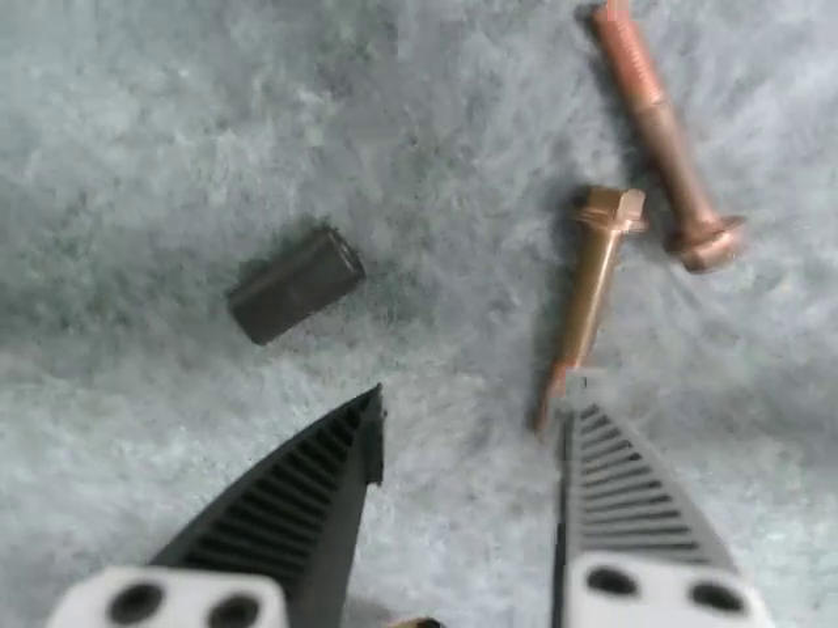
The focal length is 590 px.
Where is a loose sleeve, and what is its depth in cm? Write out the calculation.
Position in the image: (295, 284)
Edges: (238, 322), (350, 247)
Span in pixels = sqrt((350 - 238)^2 + (322 - 247)^2) = 135 px
Physical span ≈ 3.6 cm
Distance from the camera = focal length * physical span / span in pixels = 590 * 3.6 / 135 = 15.7 cm
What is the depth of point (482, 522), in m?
0.183
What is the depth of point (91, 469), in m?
0.179
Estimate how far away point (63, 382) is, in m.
0.174
